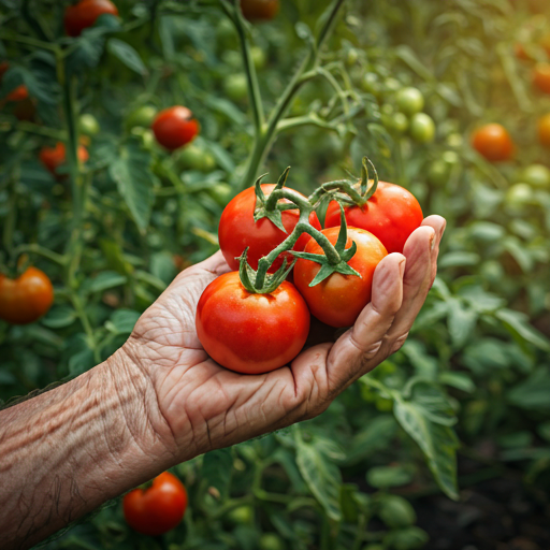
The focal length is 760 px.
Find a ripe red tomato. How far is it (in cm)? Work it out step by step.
Position in the image: (251, 324)
Edges: (197, 315), (306, 335)
Span in the image = sqrt((306 - 197)^2 + (335 - 315)^2) = 111 px
Real span: about 6.1 cm
Depth = focal length * real span / span in the image = 760 * 6.1 / 111 = 41.8 cm
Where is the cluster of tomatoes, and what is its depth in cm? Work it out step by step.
Position in the image: (291, 305)
Edges: (201, 342), (407, 191)
Span in the image = sqrt((407 - 201)^2 + (342 - 191)^2) = 255 px
Real span: about 14.3 cm
Depth = focal length * real span / span in the image = 760 * 14.3 / 255 = 42.6 cm
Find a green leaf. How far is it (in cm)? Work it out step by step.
Position in the image: (319, 476)
Edges: (295, 425), (341, 518)
Span in the image = sqrt((341 - 295)^2 + (518 - 425)^2) = 104 px
Real span: about 7.0 cm
Depth = focal length * real span / span in the image = 760 * 7.0 / 104 = 51.2 cm
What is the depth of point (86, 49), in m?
0.52
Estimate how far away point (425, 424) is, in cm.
51.4
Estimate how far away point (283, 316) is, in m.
0.41
